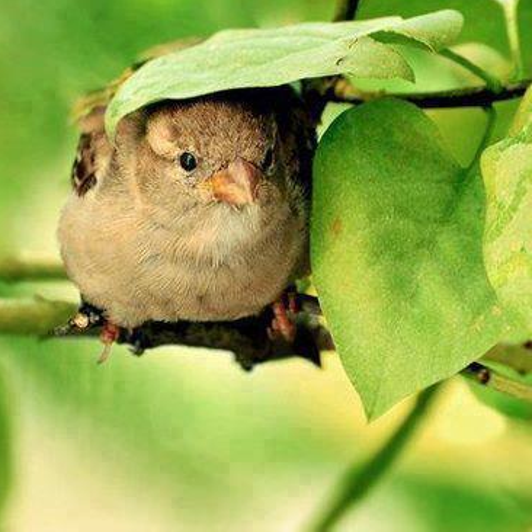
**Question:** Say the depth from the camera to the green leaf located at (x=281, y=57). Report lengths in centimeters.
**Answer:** 49.4 cm

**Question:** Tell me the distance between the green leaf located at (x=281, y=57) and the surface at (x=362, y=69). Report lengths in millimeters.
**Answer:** 21 mm

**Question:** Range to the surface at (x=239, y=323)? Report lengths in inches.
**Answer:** 25.5 in

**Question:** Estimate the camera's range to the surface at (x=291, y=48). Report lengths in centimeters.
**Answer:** 49.6 cm

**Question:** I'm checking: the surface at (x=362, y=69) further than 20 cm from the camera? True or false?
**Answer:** true

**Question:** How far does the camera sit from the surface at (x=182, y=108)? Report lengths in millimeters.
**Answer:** 648 mm

